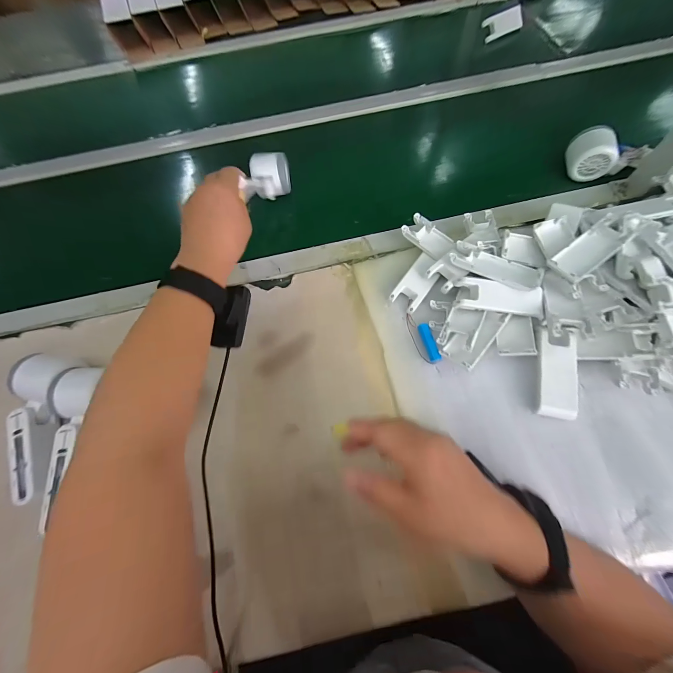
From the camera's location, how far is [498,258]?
1.212 ft

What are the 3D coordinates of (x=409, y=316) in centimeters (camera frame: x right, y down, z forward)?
(9.6, -2.6, 38.7)

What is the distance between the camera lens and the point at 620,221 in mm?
363

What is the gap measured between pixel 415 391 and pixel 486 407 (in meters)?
0.079

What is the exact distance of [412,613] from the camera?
0.889 ft

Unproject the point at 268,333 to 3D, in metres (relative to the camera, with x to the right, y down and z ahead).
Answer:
(-0.093, -0.004, 0.399)

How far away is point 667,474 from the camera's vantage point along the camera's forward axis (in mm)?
293

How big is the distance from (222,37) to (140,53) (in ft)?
0.628

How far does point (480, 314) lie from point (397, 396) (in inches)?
5.57

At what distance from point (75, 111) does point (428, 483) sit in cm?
175.8

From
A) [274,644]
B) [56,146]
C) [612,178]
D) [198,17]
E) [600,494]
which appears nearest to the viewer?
[274,644]

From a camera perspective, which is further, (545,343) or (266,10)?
(266,10)

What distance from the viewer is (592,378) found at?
0.333 metres

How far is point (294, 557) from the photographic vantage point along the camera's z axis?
0.293 metres

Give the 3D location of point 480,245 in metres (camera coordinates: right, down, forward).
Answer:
(0.186, -0.118, 0.379)

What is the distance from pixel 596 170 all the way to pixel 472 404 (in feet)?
1.362

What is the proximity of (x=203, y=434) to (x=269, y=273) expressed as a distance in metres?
0.238

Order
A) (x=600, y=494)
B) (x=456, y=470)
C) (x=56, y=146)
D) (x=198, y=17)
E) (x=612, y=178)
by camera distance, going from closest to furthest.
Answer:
(x=456, y=470) → (x=600, y=494) → (x=612, y=178) → (x=198, y=17) → (x=56, y=146)

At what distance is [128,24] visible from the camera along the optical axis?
664 mm

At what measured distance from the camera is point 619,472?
303 mm

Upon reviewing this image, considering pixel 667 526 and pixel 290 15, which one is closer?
pixel 667 526

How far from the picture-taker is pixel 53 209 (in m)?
1.010

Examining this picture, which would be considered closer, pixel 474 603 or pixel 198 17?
pixel 474 603
